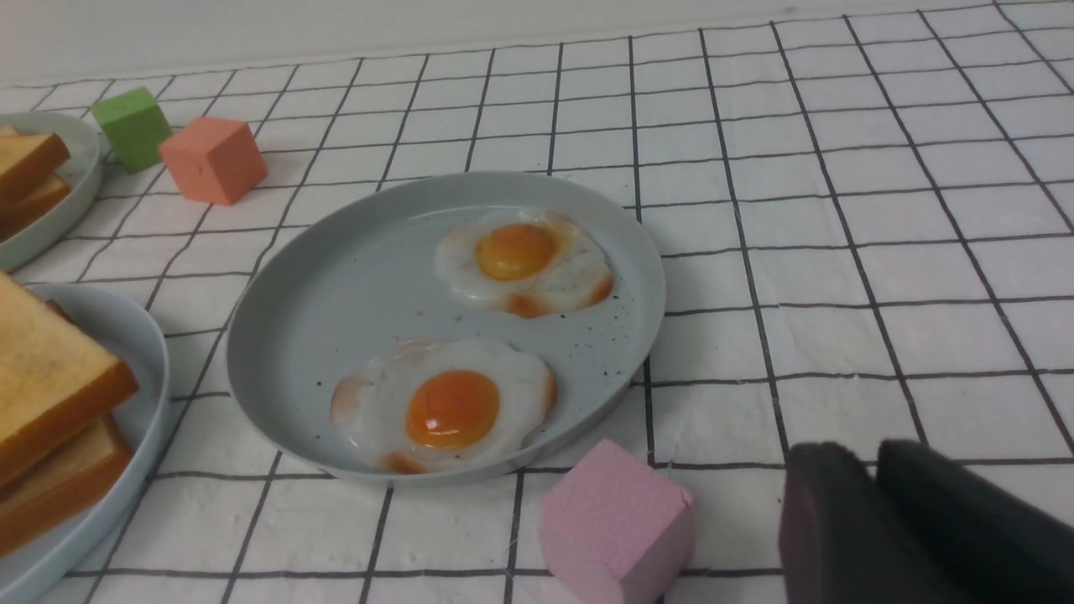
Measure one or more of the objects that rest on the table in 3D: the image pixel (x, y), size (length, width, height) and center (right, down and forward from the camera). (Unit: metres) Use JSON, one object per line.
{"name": "gray plate", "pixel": [360, 282], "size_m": [0.178, 0.177, 0.016], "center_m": [-0.038, 0.003, 0.338]}

